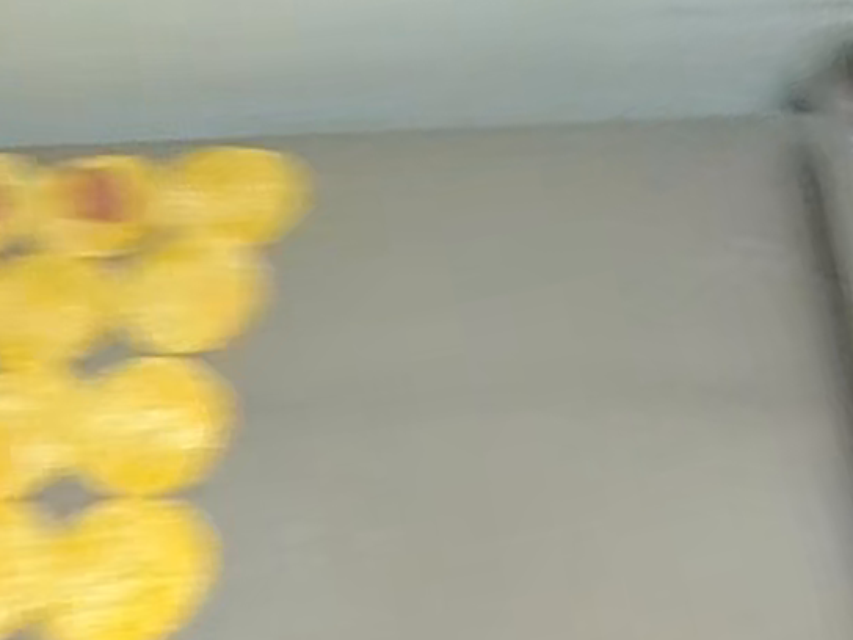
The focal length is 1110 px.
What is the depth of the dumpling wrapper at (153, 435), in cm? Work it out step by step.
Edges: (73, 424), (234, 424)
Actual size ≈ 8.9 cm
Size in the image = 234 - 73 = 161 px
Distance from the camera = focal length * actual size / size in the image = 1110 * 8.9 / 161 = 61.4 cm
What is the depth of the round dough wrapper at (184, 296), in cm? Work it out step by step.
Edges: (118, 294), (267, 294)
Actual size ≈ 8.9 cm
Size in the image = 267 - 118 = 149 px
Distance from the camera = focal length * actual size / size in the image = 1110 * 8.9 / 149 = 66.3 cm
